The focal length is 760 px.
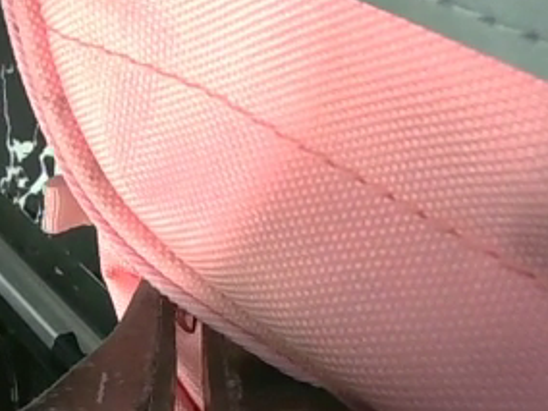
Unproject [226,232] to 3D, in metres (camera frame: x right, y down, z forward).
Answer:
(-0.006, 0.003, 0.097)

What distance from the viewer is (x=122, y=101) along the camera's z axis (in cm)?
9.9

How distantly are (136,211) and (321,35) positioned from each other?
0.133 ft

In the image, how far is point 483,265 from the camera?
0.082 m

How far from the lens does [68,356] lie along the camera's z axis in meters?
0.372

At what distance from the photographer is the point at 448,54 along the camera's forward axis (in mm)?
74

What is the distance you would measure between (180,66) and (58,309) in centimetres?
32.0

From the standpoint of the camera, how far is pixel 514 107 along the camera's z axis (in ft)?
0.239

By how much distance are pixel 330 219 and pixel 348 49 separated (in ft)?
0.067

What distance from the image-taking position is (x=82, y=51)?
0.099 metres

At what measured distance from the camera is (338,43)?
80 millimetres

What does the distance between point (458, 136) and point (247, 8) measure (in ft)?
0.087

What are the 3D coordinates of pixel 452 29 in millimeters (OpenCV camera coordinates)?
(17, -16, 72)

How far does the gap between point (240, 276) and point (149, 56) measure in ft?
0.100

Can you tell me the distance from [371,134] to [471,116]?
11 mm

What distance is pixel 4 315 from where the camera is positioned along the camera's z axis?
15.64 inches

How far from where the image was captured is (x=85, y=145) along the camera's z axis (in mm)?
107

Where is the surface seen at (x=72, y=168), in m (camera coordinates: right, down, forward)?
(-0.030, -0.005, 0.109)
